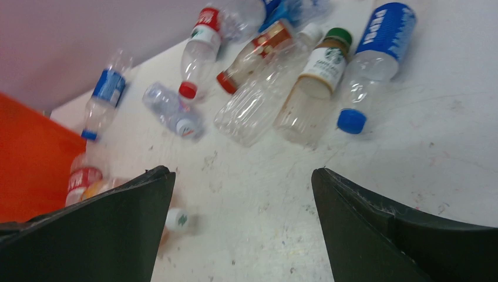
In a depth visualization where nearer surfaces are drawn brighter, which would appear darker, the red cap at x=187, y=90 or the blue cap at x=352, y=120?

the red cap

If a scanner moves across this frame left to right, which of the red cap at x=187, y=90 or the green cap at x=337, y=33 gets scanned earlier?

the red cap

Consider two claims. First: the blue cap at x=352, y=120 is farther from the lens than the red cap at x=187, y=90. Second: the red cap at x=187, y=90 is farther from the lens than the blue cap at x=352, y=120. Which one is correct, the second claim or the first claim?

the second claim

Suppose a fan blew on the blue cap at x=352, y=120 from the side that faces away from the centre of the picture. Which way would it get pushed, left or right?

left

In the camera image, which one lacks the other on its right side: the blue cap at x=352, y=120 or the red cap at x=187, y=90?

the blue cap

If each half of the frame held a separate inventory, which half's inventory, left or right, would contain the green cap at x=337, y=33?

right

